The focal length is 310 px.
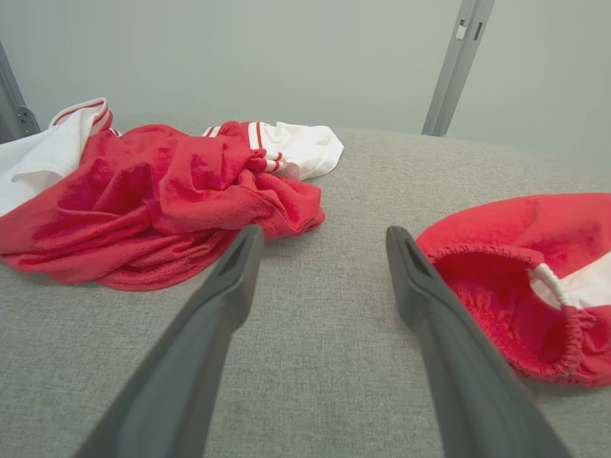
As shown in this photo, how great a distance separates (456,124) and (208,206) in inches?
28.65

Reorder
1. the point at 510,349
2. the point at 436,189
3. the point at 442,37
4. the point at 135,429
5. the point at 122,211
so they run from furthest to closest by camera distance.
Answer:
the point at 442,37
the point at 436,189
the point at 122,211
the point at 510,349
the point at 135,429

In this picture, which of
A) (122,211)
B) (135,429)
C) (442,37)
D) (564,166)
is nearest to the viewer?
(135,429)

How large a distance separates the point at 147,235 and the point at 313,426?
15.7cm

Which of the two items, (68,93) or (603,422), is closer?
(603,422)

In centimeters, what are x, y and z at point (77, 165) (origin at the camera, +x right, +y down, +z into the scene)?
(-15.5, -4.3, 21.0)

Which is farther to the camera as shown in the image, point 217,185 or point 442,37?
point 442,37

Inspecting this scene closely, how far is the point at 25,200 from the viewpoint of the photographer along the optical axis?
0.186m

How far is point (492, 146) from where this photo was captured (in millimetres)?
405

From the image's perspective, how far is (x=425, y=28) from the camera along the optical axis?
579mm

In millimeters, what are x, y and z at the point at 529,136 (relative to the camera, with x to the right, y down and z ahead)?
(565, -234, 744)

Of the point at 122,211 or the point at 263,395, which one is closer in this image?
the point at 263,395

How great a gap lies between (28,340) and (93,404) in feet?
0.182

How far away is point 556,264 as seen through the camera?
0.591ft

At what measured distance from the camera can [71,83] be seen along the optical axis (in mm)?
609

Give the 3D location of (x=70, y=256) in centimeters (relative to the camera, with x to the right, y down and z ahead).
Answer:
(-14.0, 1.6, 18.6)

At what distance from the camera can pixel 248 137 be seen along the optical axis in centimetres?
31.4

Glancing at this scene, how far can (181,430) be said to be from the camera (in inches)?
2.31

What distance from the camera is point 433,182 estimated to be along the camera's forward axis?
0.308m

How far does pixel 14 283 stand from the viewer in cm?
18.7

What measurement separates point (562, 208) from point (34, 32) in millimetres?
829

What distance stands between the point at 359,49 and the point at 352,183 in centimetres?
44.4

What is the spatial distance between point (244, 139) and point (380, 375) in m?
0.246
